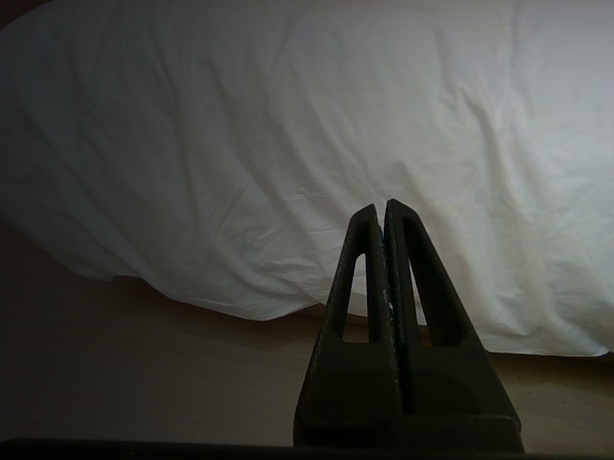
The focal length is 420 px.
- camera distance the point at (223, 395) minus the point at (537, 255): 32.8 cm
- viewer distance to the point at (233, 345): 87.6 cm
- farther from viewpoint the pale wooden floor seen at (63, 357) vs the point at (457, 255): The pale wooden floor seen at (63, 357)
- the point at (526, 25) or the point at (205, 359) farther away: The point at (205, 359)
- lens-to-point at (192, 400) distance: 79.8 cm
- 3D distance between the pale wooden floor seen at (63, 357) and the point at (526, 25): 101.2 cm
